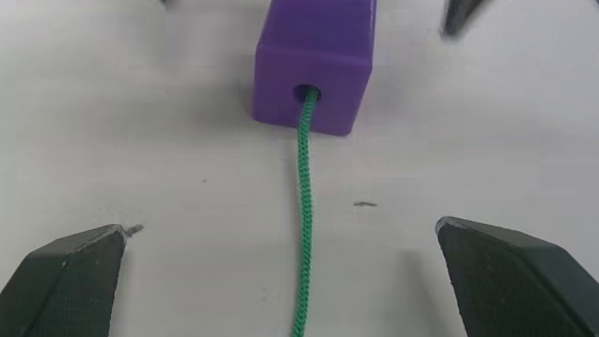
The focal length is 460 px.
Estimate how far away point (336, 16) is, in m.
0.12
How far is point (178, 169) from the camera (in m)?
0.13
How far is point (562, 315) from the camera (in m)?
0.06
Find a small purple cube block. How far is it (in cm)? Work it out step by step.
Pixel: (317, 39)
Edge pixels: (256, 49), (372, 66)
Size in pixels = √((372 - 256)² + (66 - 49)²) = 117 px
Physical size ≈ 2.9 cm
Distance from the camera = focal length · physical size / size in pixels = 460 · 2.9 / 117 = 11.4 cm
